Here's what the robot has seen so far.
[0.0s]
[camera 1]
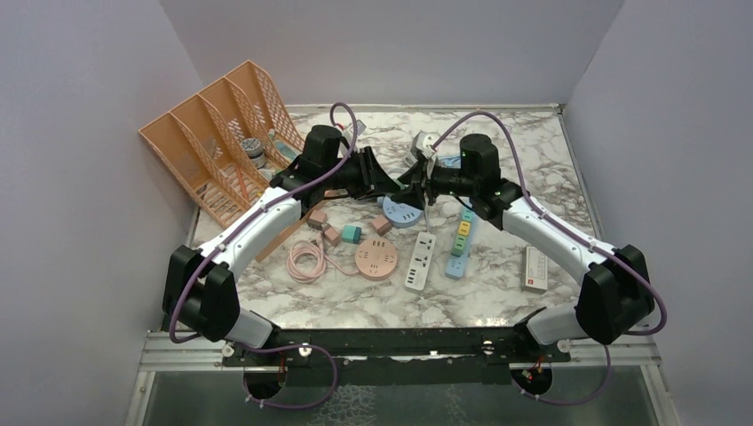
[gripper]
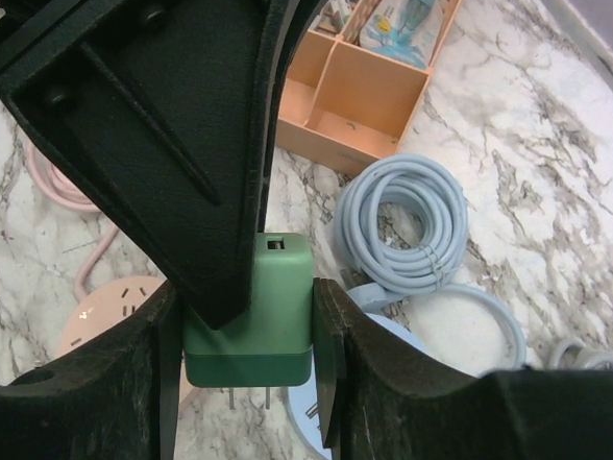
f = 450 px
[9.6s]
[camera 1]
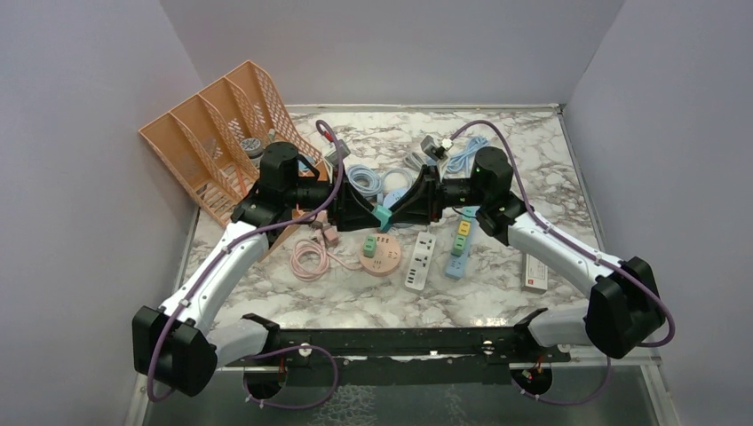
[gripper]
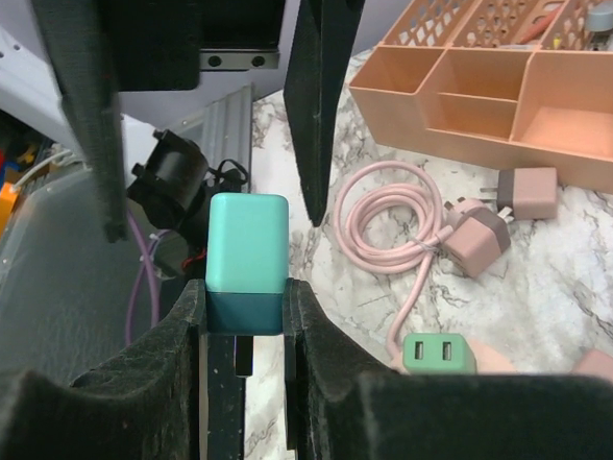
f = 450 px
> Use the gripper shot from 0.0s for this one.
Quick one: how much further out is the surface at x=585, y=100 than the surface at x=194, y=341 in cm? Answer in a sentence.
The surface at x=585, y=100 sits deeper in the scene than the surface at x=194, y=341, by 36 cm.
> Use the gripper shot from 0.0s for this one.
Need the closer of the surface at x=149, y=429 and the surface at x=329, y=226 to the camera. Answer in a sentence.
Between the surface at x=149, y=429 and the surface at x=329, y=226, the one closer to the camera is the surface at x=149, y=429.
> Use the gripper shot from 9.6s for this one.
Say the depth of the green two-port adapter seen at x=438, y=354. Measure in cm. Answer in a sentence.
The green two-port adapter seen at x=438, y=354 is at a depth of 30 cm.
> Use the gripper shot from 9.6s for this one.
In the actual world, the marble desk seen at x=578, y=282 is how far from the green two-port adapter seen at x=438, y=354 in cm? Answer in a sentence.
The marble desk seen at x=578, y=282 and the green two-port adapter seen at x=438, y=354 sit about 14 cm from each other.
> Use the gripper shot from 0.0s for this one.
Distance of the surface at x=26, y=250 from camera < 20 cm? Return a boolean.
false
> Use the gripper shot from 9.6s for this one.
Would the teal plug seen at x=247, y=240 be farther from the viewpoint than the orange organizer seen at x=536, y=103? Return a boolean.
false
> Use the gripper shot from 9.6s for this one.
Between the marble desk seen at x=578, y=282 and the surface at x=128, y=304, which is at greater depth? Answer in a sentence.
Between the marble desk seen at x=578, y=282 and the surface at x=128, y=304, the more distant from the lens is the surface at x=128, y=304.
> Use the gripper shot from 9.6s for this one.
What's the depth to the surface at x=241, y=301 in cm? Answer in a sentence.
The range from the camera to the surface at x=241, y=301 is 14 cm.
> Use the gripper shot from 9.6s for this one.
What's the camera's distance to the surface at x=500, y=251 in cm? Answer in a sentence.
From the look of it, the surface at x=500, y=251 is 39 cm from the camera.
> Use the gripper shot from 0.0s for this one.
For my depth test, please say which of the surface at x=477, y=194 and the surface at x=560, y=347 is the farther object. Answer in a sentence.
Of the pair the surface at x=477, y=194 and the surface at x=560, y=347, the one farther out is the surface at x=477, y=194.
